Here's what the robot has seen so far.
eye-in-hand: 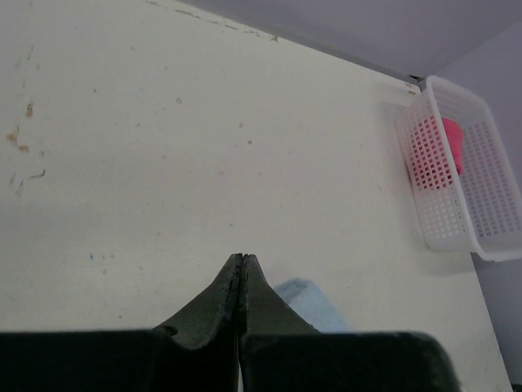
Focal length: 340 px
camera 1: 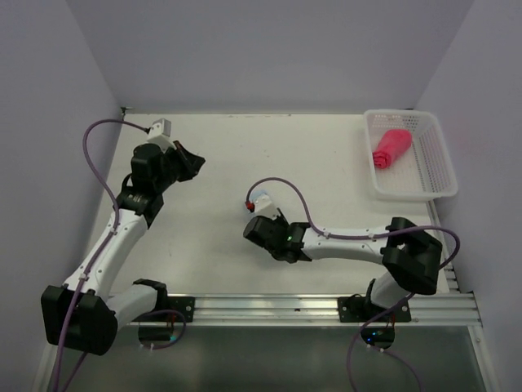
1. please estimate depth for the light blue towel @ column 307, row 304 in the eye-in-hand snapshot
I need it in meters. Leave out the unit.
0.417
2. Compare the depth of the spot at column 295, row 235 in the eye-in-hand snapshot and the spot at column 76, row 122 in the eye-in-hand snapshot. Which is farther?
spot at column 295, row 235 in the eye-in-hand snapshot
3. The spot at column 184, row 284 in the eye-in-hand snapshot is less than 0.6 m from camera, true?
yes
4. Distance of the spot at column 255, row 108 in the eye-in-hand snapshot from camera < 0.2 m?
no
